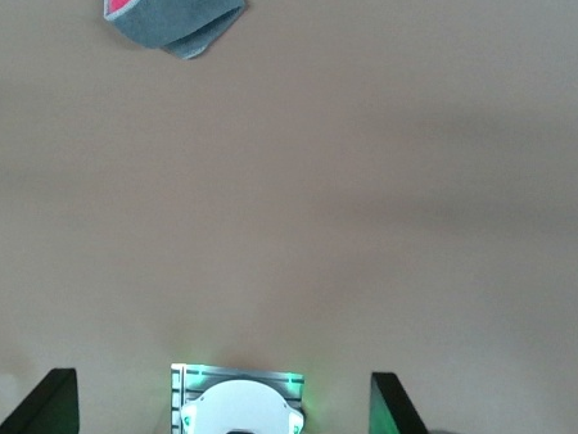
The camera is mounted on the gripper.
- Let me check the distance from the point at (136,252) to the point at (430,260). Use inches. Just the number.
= 15.1
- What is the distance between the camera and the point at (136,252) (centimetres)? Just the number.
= 64.2
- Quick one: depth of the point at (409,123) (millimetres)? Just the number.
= 573
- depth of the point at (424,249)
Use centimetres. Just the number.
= 64.8
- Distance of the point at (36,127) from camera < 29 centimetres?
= No.
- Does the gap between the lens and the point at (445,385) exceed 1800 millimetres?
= No.
